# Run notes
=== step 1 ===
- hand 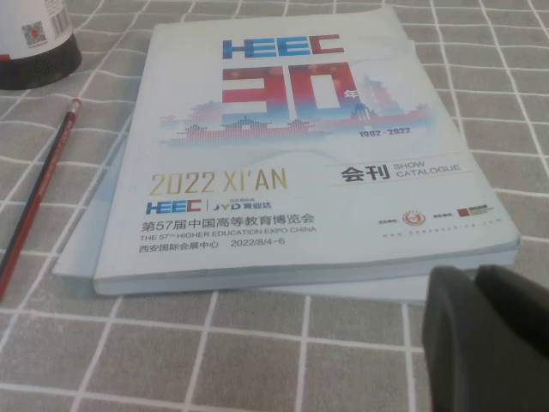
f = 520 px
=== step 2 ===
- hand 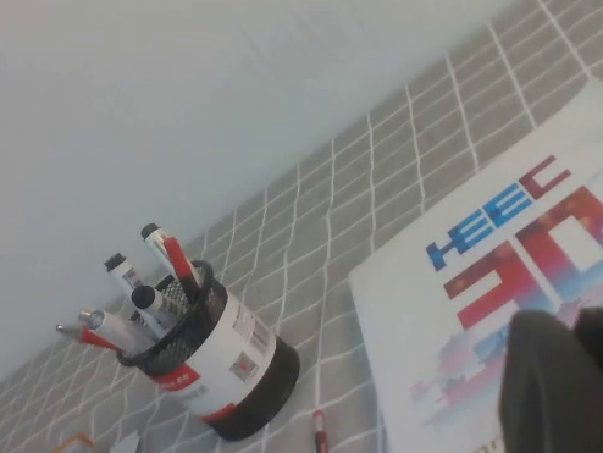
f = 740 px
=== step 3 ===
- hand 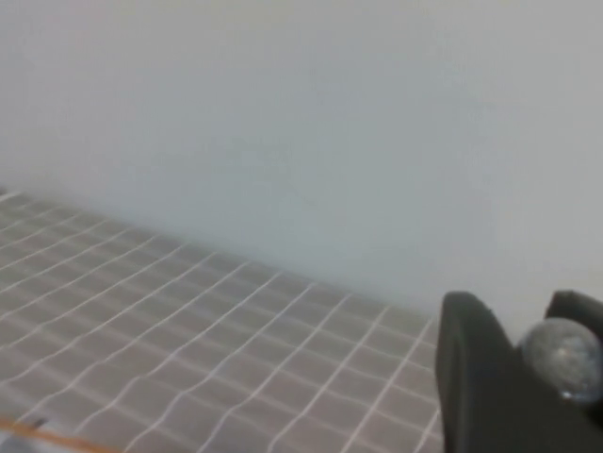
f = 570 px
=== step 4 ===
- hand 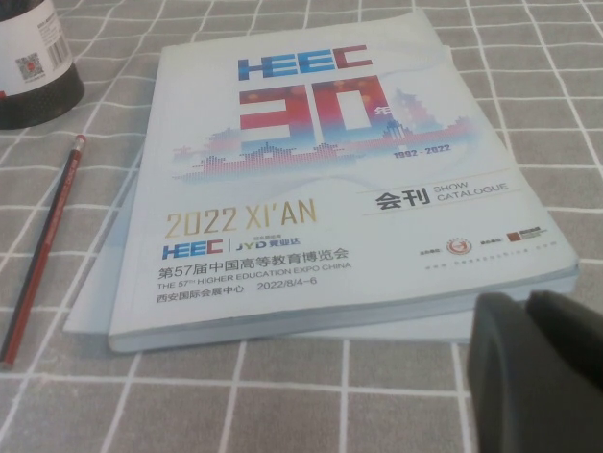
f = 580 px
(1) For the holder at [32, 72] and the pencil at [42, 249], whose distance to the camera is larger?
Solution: The holder
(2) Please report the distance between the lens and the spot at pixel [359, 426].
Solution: Roughly 23.4 cm
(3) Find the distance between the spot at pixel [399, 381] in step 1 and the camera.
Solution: Roughly 22.8 cm
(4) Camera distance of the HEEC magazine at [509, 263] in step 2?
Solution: Roughly 42.1 cm
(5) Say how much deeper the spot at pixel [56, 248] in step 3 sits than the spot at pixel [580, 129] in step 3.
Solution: Roughly 28.5 cm
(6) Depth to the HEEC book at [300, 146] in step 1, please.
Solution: Roughly 32.6 cm
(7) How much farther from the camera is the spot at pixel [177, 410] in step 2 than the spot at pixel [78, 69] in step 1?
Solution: 17.4 cm
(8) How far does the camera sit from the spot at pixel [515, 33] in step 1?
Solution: Roughly 47.0 cm
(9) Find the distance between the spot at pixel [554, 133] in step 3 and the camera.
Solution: Roughly 49.1 cm
